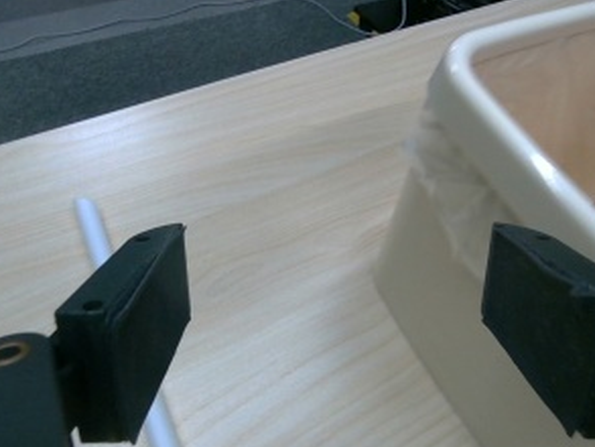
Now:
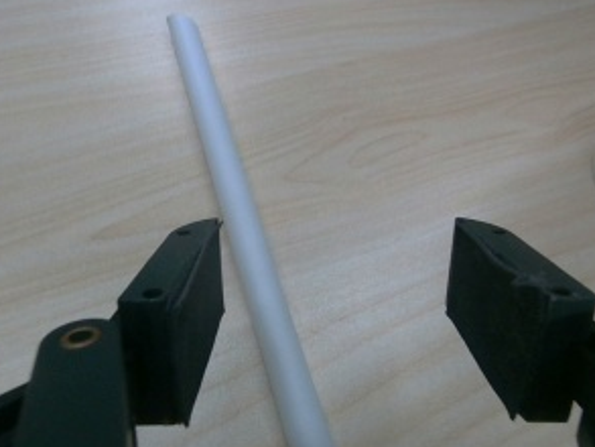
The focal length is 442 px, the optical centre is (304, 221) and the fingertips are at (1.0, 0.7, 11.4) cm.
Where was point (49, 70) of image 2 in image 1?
out of view
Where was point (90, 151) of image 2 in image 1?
[20, 310]
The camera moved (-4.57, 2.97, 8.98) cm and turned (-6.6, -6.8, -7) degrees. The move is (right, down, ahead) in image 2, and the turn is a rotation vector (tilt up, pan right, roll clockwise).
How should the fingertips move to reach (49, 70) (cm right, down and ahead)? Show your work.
In image 1: out of view, so can't triangulate
Estimated depth ≈ 19.0 cm
Right of the camera ≈ -11.1 cm
Down from the camera ≈ -6.6 cm
From the fingertips = (right, down, depth) − fingertips = (-11.1, -6.6, 19.0) − (1.0, 0.7, 11.4) = (-12.1, -7.3, 7.6) cm
Between the fingers? no
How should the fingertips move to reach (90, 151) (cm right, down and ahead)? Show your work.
In image 1: (20, 310)
Lens distortion: small
Corrected for the turn = (20, 310) rotated by (6.6, 6.8, 7) degrees = (87, 225)
Disparity in y = 225 − 151 = 74 px
Pixels from centre = 225 − 221 = 4 px
Depth = (focal length × move down − pixels from centre × move ahead) ÷ disparity = (442 × 2.97 − 4 × 8.98) ÷ 74 = (1312.74 − 35.92) ÷ 74 = 1276.82 ÷ 74 = 17.3 cm
Right of the camera = (x − centre x) × depth ÷ focal length = (90 − 304) × 17.3 ÷ 442 = -8.4 cm
Down from the camera = (y − centre y) × depth ÷ focal length = (151 − 221) × 17.3 ÷ 442 = -2.7 cm
From the fingertips = (right, down, depth) − fingertips = (-8.4, -2.7, 17.3) − (1.0, 0.7, 11.4) = (-9.4, -3.4, 5.9) cm
Between the fingers? no
